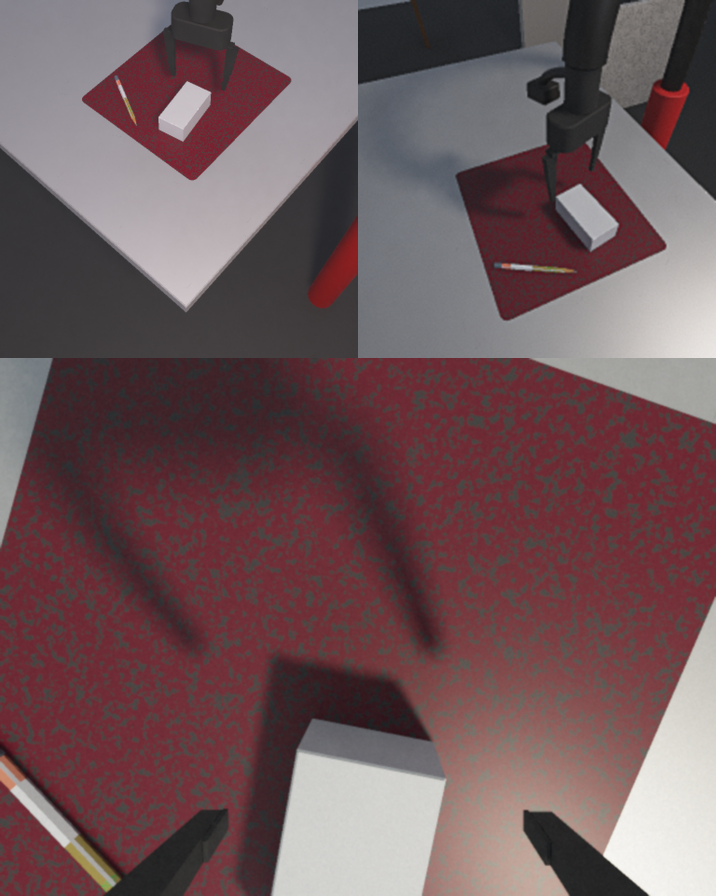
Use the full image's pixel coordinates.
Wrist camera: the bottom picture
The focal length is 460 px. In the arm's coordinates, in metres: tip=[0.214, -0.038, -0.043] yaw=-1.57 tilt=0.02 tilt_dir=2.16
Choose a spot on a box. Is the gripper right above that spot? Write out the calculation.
Box: pixel (359, 814)
Going straight down, the gripper lands at: (374, 788)
Gap right in the image ~ -0.006 m
Gap up in the image ~ -0.009 m
Image right, in the arm's axes = (cos(yaw), sin(yaw)) = (cos(-1.57), sin(-1.57)) = (0.001, -1.000)
Image up, in the arm's axes = (-sin(yaw), cos(yaw)) = (1.000, 0.001)
Move = gap right * image right + gap up * image up = -0.006 * (0.001, -1.000) + (-0.009) * (1.000, 0.001) = (-0.009, 0.006) m
Target = tip + move = (0.214, -0.038) + (-0.009, 0.006) = (0.205, -0.032) m
Length of the move = sqrt((-0.009)**2 + 0.006**2) = 0.011 m
Lined up (within 0.02 m)? 0.011 < 0.02, so yes
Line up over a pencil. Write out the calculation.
Pencil: pixel (57, 823)
Going straight down, the gripper lands at: (374, 788)
Gap right in the image ~ -0.141 m
Gap up in the image ~ -0.032 m
Image right, in the arm's axes = (cos(yaw), sin(yaw)) = (cos(-1.57), sin(-1.57)) = (0.001, -1.000)
Image up, in the arm's axes = (-sin(yaw), cos(yaw)) = (1.000, 0.001)
Move = gap right * image right + gap up * image up = -0.141 * (0.001, -1.000) + (-0.032) * (1.000, 0.001) = (-0.032, 0.141) m
Target = tip + move = (0.214, -0.038) + (-0.032, 0.141) = (0.182, 0.103) m
Length of the move = sqrt((-0.032)**2 + 0.141**2) = 0.145 m
Lined up before the move (within 0.02 m)? 0.145 >= 0.02, so no
